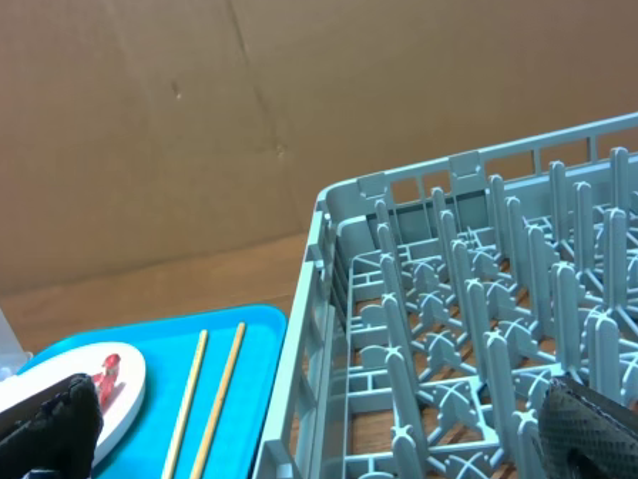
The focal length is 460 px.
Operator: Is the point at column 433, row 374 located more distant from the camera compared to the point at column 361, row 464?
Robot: yes
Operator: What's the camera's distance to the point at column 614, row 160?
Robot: approximately 15.7 inches
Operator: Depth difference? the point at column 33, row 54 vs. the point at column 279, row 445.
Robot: approximately 14.4 inches
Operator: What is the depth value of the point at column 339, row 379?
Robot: approximately 12.9 inches
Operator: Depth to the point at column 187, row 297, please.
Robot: approximately 22.4 inches
